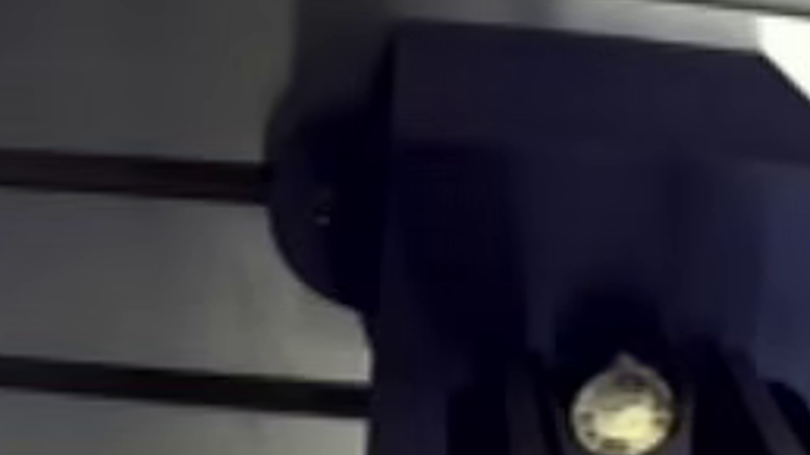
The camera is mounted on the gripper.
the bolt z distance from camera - 176 millimeters
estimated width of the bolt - 16 millimeters
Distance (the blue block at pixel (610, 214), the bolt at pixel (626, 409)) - 29 millimeters
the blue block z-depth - 172 millimeters
